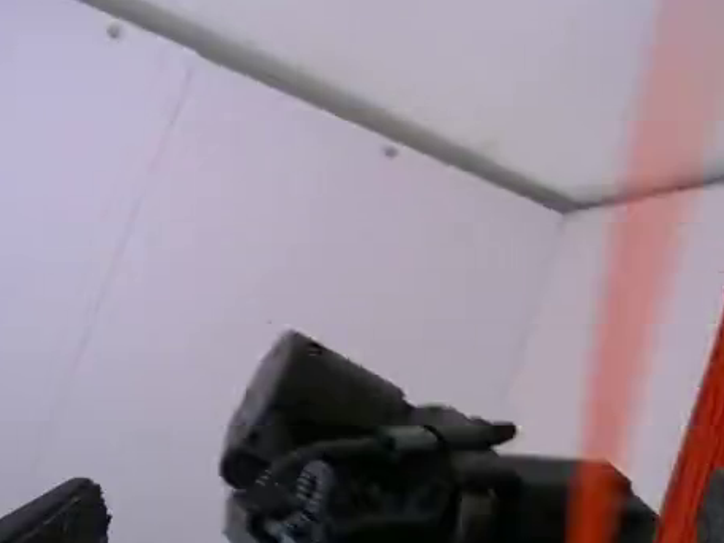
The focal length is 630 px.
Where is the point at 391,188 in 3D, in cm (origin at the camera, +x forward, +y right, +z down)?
(93.7, 4.5, -12.5)

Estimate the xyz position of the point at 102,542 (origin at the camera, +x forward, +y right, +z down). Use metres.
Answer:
(0.096, -0.040, 0.041)

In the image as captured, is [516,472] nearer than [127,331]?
Yes

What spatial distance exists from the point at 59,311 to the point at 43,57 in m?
0.335

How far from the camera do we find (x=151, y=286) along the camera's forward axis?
0.864 metres

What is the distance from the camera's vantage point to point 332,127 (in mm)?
921

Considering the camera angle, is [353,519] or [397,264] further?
[397,264]

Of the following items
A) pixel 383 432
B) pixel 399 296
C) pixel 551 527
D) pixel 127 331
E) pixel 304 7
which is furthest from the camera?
pixel 399 296

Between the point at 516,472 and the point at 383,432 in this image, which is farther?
the point at 383,432

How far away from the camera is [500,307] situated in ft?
3.163

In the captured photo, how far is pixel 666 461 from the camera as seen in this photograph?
591 millimetres

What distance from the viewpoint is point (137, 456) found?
85.7cm

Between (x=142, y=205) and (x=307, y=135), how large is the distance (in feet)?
0.815

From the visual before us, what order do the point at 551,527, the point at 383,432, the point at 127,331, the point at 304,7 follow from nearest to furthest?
the point at 551,527 → the point at 383,432 → the point at 304,7 → the point at 127,331

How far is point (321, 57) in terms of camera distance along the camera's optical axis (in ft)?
2.731

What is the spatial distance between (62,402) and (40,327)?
0.336ft

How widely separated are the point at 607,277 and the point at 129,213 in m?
0.648

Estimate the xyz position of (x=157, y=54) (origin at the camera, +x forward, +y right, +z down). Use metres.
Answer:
(0.872, -0.279, -0.297)

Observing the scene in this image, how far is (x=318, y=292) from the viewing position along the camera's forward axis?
2.984 ft

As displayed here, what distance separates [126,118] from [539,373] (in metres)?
0.677

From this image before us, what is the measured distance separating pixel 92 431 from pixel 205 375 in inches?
6.33

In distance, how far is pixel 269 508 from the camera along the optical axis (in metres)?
0.197

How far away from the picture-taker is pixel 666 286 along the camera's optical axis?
0.692 metres
